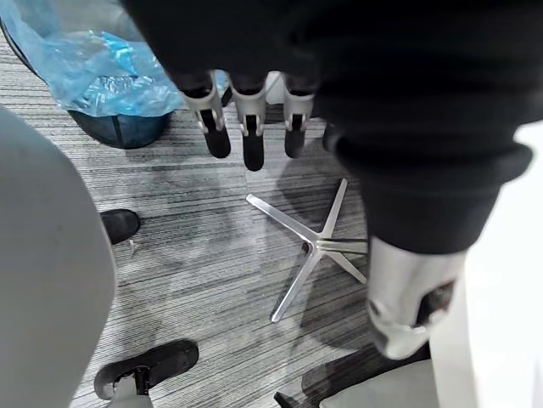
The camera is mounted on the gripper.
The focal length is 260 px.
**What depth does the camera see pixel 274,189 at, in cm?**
70.2

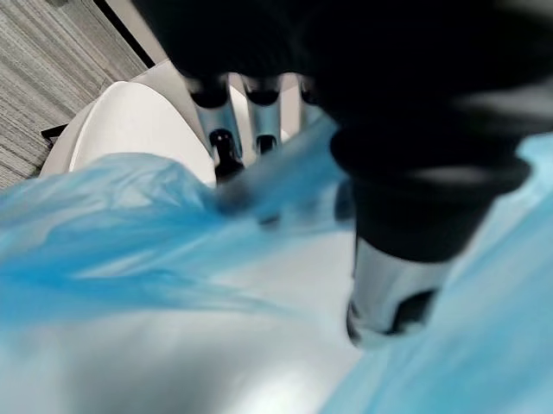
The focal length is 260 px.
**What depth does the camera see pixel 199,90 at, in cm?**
12.1

